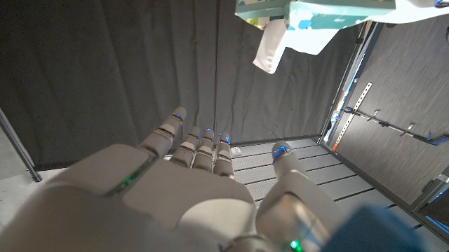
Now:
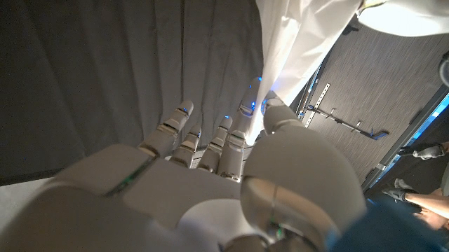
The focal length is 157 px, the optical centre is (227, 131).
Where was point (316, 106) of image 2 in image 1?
[356, 107]
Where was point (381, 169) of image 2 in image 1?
[444, 181]
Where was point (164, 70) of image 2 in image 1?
[201, 73]
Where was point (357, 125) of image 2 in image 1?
[409, 128]
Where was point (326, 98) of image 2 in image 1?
[368, 98]
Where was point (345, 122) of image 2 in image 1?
[393, 125]
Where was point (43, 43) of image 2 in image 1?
[117, 57]
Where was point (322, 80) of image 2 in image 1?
[362, 79]
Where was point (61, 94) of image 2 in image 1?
[126, 95]
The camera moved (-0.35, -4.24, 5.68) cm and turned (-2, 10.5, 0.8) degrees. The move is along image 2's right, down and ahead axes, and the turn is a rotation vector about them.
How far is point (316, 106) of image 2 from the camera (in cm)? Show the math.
In image 1: (356, 107)
Lens distortion: small
Corrected for the turn = (356, 107) rotated by (2, -10.5, -0.8) degrees = (314, 103)
Shift in y = 103 - 106 = -3 px, too small to triangulate
Depth by eye ≈ 207.5 cm
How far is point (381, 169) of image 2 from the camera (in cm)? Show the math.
In image 1: (444, 181)
Lens distortion: small
Corrected for the turn = (444, 181) rotated by (2, -10.5, -0.8) degrees = (376, 164)
Shift in x = 376 - 381 = -5 px, too small to triangulate
Depth by eye ≈ 161.7 cm
